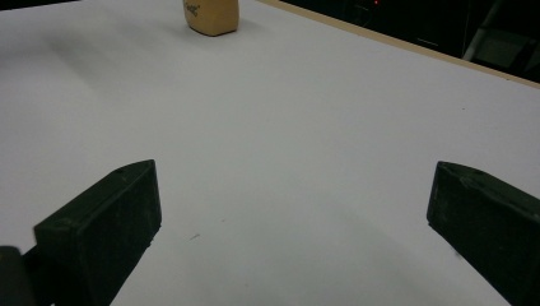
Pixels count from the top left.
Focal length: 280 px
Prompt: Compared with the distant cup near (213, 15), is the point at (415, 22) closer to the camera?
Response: no

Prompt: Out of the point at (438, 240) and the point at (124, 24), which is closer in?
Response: point at (438, 240)

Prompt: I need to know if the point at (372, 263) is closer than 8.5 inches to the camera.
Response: yes

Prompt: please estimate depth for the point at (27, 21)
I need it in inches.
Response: 16.8

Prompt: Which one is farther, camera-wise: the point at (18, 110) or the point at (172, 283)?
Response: point at (18, 110)

